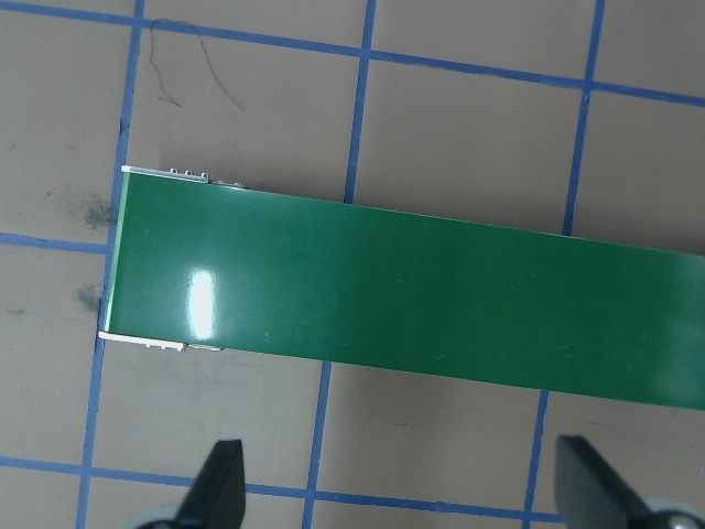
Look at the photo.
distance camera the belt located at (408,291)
Approximately 0.475 m.

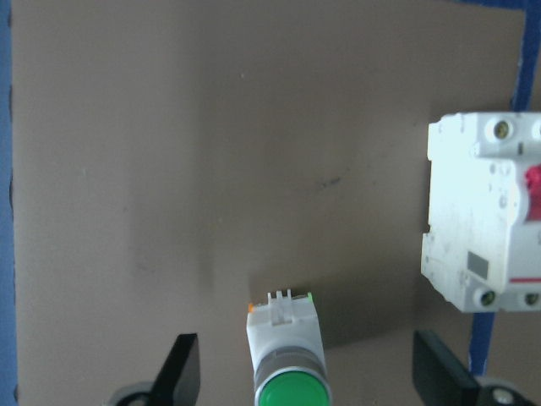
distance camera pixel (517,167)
Approximately 0.123 m.

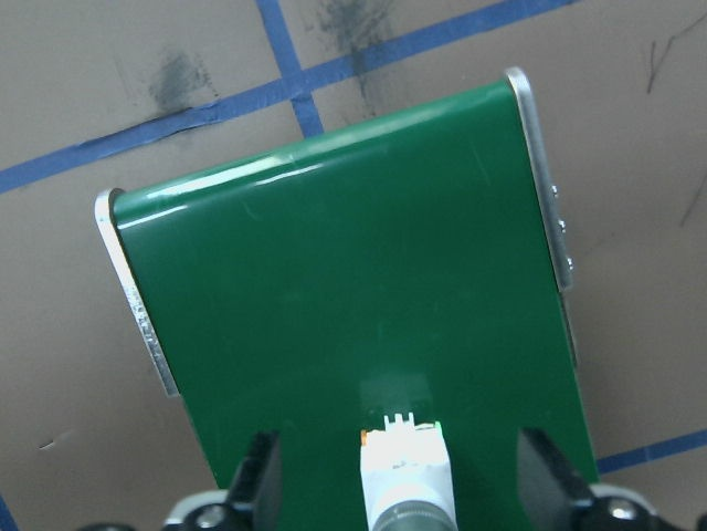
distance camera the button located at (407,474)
Approximately 0.185 m.

